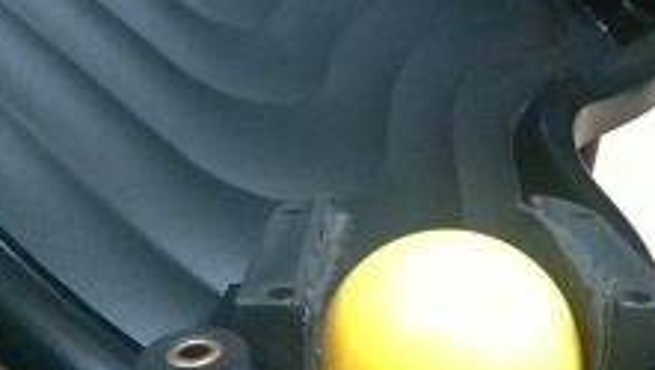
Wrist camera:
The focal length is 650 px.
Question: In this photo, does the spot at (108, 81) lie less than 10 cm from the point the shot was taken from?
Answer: no

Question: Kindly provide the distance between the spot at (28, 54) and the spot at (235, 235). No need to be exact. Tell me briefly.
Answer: approx 8 cm

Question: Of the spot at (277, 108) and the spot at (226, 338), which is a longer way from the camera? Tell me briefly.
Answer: I think the spot at (277, 108).

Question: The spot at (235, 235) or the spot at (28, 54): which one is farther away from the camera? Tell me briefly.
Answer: The spot at (28, 54) is farther.

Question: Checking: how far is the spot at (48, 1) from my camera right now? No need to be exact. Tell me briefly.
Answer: That's 20 cm.

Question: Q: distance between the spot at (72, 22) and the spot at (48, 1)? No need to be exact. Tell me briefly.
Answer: Roughly 1 cm.

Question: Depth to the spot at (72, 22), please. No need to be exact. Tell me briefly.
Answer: Around 20 cm.

